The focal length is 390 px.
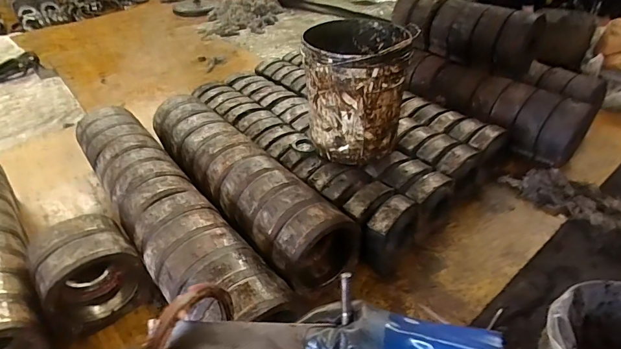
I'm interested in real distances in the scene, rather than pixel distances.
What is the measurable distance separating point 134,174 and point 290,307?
613mm

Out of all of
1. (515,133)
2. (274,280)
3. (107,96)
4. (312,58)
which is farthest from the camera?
(107,96)

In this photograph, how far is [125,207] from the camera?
105.4cm

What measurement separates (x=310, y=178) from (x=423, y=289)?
0.451m

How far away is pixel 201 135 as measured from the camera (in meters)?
1.269

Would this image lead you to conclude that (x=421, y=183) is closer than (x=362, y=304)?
No

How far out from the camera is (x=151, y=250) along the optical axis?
94.1 centimetres

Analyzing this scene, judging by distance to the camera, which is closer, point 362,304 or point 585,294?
point 362,304

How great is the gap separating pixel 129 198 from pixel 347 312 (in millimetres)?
836

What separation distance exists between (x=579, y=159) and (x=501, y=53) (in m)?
0.678

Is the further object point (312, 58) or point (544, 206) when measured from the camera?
point (544, 206)

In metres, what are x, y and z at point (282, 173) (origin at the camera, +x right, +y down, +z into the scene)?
(-0.079, -0.003, 1.079)

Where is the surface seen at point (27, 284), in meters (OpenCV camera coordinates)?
(-0.683, 0.265, 0.933)

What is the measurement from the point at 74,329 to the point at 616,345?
1249 millimetres

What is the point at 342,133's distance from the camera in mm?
1112

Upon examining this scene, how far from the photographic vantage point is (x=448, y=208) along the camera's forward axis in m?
1.307

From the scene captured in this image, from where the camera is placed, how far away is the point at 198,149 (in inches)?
48.75

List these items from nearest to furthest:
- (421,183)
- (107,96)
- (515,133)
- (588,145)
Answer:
(421,183)
(515,133)
(588,145)
(107,96)

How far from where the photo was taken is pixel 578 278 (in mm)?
1153

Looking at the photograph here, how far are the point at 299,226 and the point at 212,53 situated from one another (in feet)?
5.828

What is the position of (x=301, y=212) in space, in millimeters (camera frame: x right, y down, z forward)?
(-22, 94, 959)

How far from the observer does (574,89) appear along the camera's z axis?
61.56 inches

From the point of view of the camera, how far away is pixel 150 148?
4.039 feet
